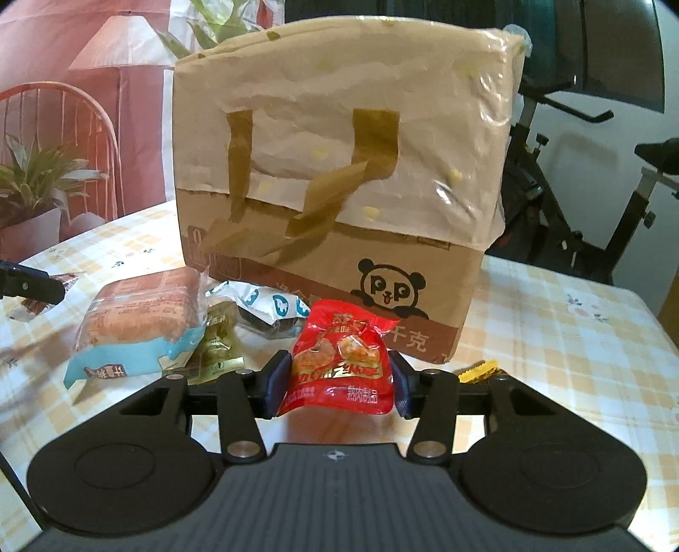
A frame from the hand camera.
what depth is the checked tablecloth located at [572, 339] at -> The camera is 23 centimetres from the checked tablecloth located at [572, 339].
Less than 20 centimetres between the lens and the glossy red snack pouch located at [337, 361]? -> Yes
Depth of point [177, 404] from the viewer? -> Somewhere near 7 centimetres.
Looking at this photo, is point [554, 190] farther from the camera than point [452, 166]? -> Yes
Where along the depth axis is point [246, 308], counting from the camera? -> Roughly 19 centimetres from the viewpoint.
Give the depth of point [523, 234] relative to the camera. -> Roughly 109 centimetres from the viewpoint.
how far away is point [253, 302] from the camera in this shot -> Maybe 20 centimetres.
